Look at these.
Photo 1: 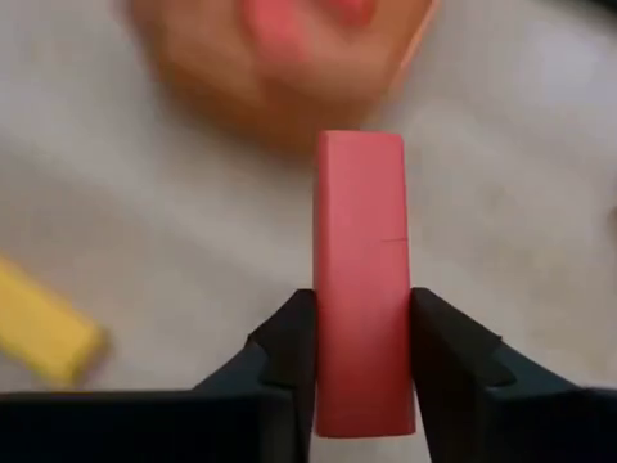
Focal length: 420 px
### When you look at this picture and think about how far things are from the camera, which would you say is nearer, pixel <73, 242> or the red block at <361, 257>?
The red block at <361, 257>.

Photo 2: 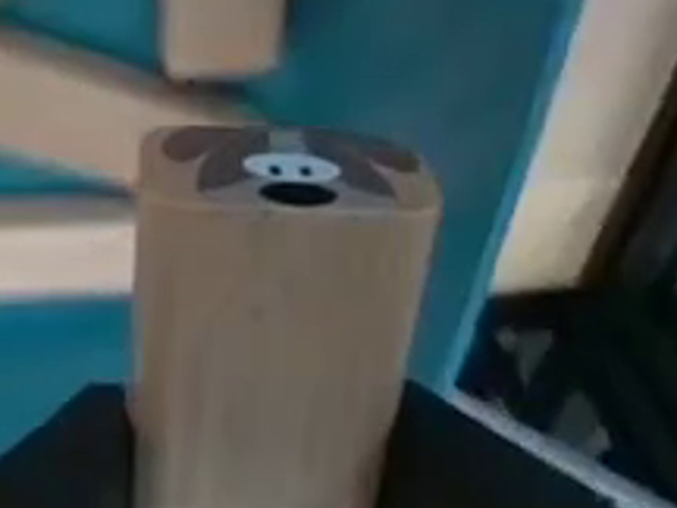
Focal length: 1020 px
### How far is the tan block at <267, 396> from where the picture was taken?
0.088 metres.

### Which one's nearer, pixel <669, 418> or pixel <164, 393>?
Pixel <164, 393>.

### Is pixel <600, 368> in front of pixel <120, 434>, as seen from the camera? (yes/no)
No.

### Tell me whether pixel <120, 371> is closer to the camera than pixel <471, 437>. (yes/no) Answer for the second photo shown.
No.

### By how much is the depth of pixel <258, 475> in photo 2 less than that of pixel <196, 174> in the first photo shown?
0.125 metres.

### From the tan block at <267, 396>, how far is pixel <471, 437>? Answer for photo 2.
0.018 metres.

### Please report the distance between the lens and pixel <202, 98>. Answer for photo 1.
0.194 metres.

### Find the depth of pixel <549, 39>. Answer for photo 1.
0.309 metres.

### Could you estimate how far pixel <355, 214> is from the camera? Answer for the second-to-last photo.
0.099 metres.

